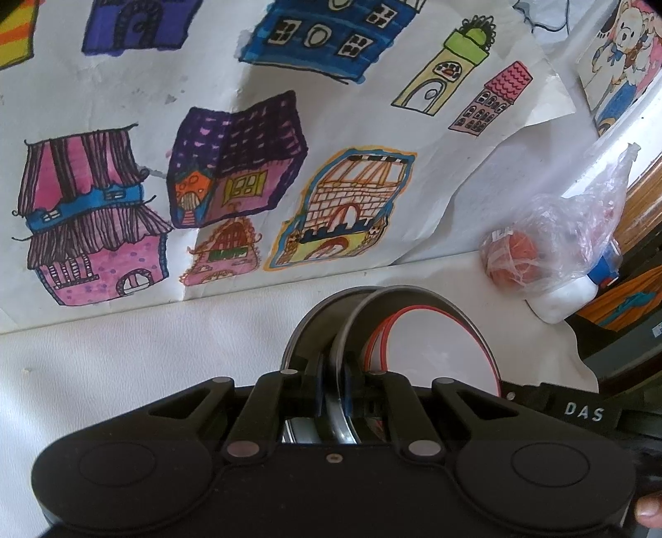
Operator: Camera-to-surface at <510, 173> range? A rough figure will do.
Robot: Approx. 245 mm
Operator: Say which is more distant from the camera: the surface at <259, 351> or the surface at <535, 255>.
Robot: The surface at <535, 255>
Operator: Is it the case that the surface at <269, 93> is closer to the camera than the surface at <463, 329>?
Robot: Yes
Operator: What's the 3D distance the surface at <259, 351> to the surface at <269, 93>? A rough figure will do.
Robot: Approx. 149 mm
